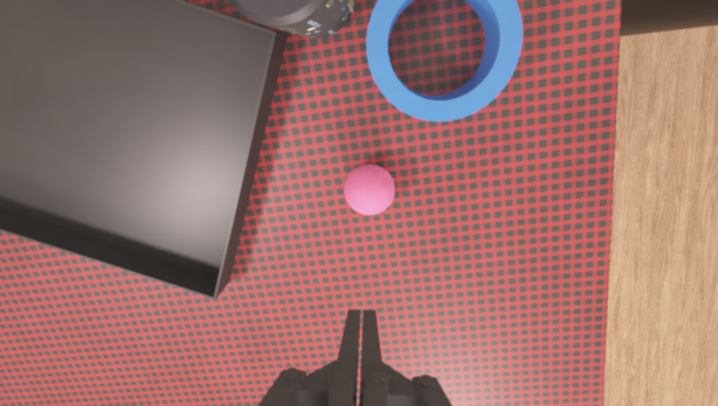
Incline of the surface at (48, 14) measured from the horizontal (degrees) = 0°
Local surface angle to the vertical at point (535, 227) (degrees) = 90°
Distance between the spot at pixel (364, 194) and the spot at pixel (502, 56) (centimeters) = 14 cm
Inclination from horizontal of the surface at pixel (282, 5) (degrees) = 0°
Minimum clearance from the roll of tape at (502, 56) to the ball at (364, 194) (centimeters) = 5 cm
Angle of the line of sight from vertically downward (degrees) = 20°
